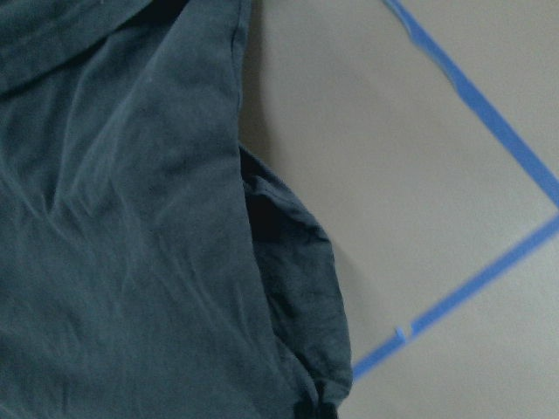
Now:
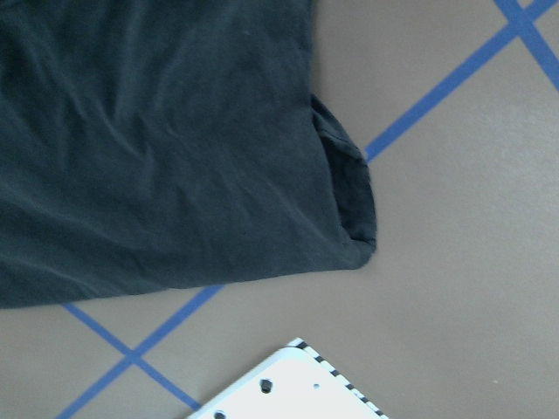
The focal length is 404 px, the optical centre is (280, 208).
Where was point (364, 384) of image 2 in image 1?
out of view
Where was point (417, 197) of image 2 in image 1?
[460, 374]
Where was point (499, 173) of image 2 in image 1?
[548, 351]
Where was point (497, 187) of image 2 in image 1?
[547, 365]
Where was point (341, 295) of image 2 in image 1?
out of view
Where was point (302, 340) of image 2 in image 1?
out of view
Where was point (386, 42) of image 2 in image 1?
[423, 221]
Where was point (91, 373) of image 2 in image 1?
out of view
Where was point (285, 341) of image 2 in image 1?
out of view
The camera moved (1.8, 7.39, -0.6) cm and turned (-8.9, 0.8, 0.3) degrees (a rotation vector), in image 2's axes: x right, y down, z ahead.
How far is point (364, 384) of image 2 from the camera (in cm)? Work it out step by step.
Same point in image 1: out of view, so can't triangulate
Depth by eye ≈ 34.0 cm
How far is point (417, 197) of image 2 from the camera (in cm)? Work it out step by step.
Same point in image 1: (460, 374)
Lens distortion: small
Corrected for the turn = (460, 374) rotated by (8.9, -0.8, -0.3) degrees = (445, 303)
Disparity in y = 303 − 197 = 106 px
Pixels from centre = 303 − 208 = 95 px
Depth = (focal length × move down − pixels from centre × move ahead) ÷ disparity = (404 × 7.39 − 95 × (-0.6)) ÷ 106 = (2985.56 − (-57)) ÷ 106 = 3042.56 ÷ 106 = 28.7 cm
